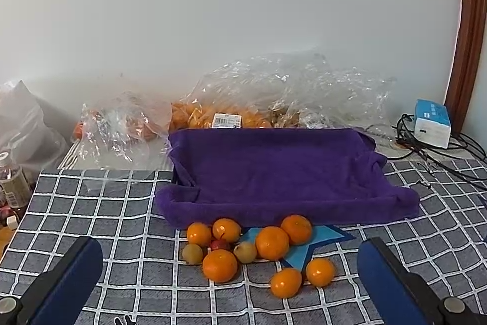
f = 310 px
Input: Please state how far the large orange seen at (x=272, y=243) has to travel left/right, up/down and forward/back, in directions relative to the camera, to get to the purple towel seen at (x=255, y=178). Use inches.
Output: 0.4 left / 2.5 up / 5.7 forward
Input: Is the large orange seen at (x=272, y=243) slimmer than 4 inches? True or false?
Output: true
